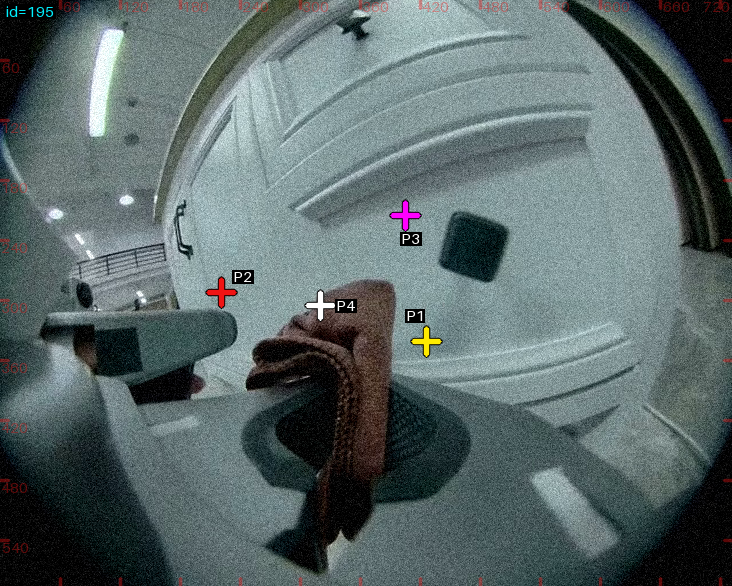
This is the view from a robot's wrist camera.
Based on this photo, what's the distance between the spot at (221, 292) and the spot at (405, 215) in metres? 0.293 m
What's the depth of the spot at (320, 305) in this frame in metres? 0.093 m
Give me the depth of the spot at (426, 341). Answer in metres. 0.115 m
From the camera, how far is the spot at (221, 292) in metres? 0.232 m
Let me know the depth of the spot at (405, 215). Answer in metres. 0.098 m
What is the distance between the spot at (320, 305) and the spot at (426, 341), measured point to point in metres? 0.076 m
